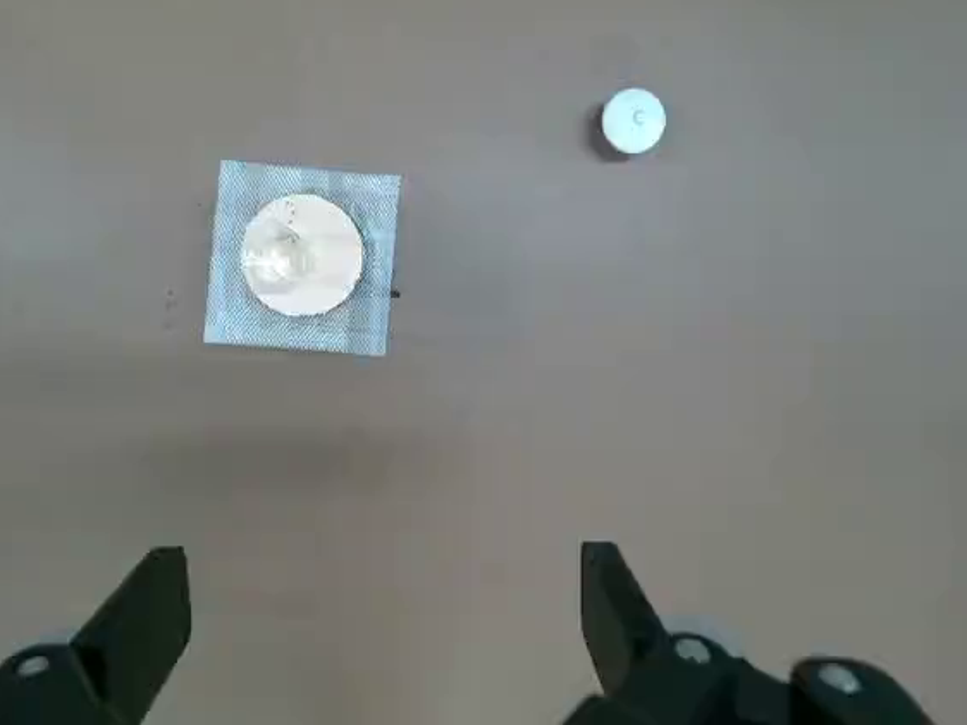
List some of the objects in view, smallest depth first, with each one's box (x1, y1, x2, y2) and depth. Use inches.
- white round disc: [241, 195, 363, 317], 17.7 in
- blue mesh square: [203, 160, 401, 356], 18.2 in
- white round disc: [602, 88, 666, 155], 21.7 in

